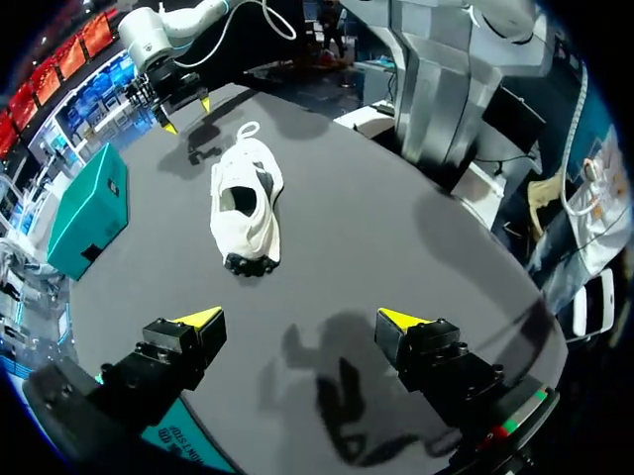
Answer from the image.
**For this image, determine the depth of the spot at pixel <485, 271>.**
I'd say 27.3 centimetres.

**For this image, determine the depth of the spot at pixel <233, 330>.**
I'd say 26.8 centimetres.

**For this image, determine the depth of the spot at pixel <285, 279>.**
I'd say 30.4 centimetres.

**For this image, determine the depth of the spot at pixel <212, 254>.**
I'd say 33.4 centimetres.

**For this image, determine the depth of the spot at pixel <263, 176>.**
I'd say 32.1 centimetres.

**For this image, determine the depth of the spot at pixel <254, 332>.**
I'd say 26.5 centimetres.

